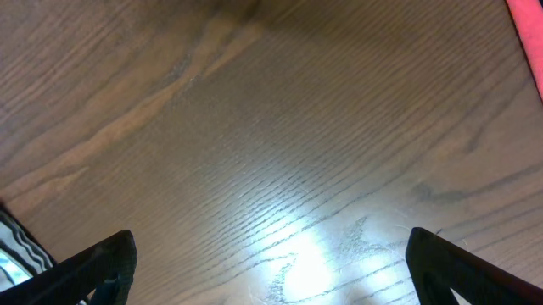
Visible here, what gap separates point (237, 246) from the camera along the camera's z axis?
0.264m

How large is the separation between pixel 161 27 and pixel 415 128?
22.9 cm

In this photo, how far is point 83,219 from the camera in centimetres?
26.8

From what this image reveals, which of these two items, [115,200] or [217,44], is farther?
[115,200]

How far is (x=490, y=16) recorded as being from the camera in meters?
0.211

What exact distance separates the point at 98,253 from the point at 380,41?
23.0cm

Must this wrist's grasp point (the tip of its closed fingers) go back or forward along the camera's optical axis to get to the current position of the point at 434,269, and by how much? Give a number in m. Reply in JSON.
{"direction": "back", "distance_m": 0.018}

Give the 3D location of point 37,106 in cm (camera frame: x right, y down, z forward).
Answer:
(-21.1, -4.1, 24.8)

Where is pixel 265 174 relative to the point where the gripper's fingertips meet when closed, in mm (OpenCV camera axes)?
(-2, -14, 153)

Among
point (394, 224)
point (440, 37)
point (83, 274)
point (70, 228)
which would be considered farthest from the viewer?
point (70, 228)

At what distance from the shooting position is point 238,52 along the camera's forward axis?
22.8 cm

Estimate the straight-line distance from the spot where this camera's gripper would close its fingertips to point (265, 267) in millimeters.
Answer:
188

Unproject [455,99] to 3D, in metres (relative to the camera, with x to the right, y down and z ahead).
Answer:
(0.153, -0.043, 0.225)

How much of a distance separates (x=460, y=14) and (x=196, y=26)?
209 millimetres

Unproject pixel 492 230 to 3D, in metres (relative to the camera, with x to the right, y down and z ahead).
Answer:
(0.201, 0.072, 0.245)

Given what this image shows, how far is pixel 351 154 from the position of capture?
239 mm

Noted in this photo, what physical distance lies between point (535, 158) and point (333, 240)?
0.183 meters

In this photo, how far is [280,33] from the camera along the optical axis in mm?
223

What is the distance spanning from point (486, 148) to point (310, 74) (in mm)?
162

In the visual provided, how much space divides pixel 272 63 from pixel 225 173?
10.4cm

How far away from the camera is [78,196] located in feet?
0.864

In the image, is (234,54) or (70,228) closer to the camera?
(234,54)

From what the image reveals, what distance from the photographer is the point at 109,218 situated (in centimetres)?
26.6

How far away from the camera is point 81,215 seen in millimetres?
267

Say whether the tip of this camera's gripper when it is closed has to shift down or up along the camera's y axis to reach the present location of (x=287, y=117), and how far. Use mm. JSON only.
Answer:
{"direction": "up", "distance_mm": 64}

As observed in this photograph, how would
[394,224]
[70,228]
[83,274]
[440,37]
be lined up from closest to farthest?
[83,274], [440,37], [394,224], [70,228]
